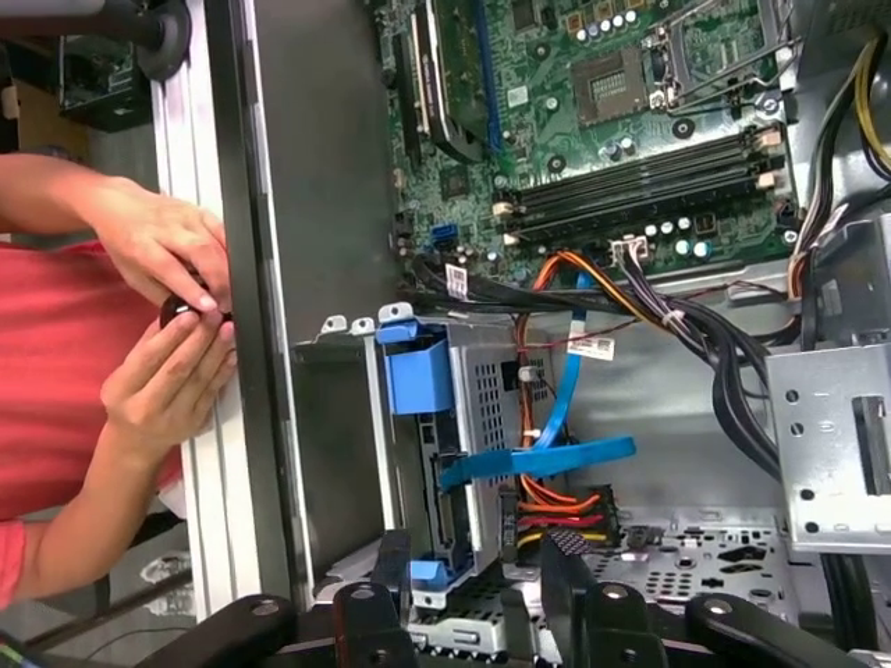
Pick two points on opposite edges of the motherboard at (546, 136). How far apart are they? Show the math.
Physical span ≈ 24.9 cm
Endpoints: (393, 146), (785, 121)
Span in the image = √((785 - 393)² + (146 - 121)²) = 393 px
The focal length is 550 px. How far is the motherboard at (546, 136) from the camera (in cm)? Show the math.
Depth = focal length · physical span / span in the image = 550 · 24.9 / 393 = 34.8 cm
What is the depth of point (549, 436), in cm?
29.6
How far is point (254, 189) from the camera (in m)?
0.263
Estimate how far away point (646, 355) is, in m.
0.344
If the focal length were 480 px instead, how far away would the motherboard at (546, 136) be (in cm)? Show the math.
Depth = focal length · physical span / span in the image = 480 · 24.9 / 393 = 30.4 cm
